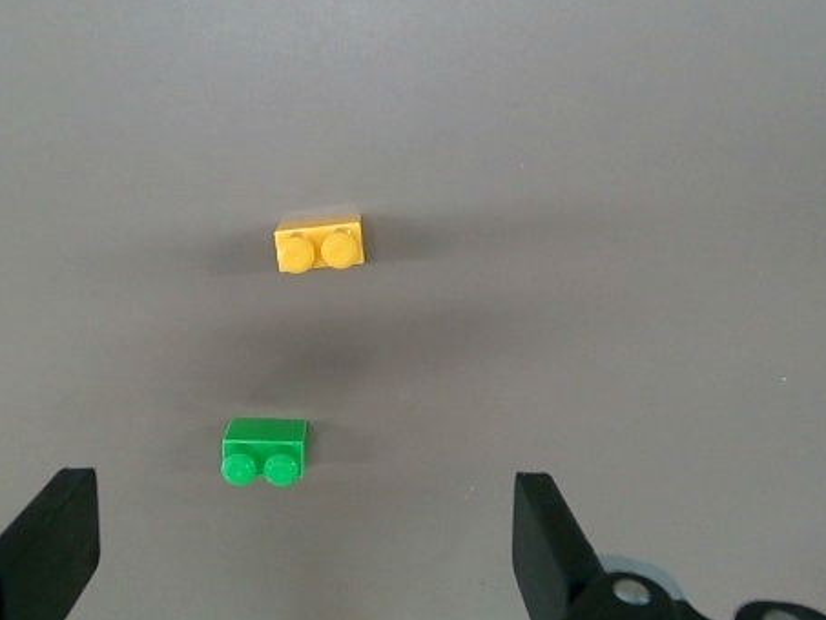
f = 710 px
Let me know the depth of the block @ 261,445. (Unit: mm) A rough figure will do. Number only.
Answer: 545
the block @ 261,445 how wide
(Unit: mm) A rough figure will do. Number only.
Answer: 63
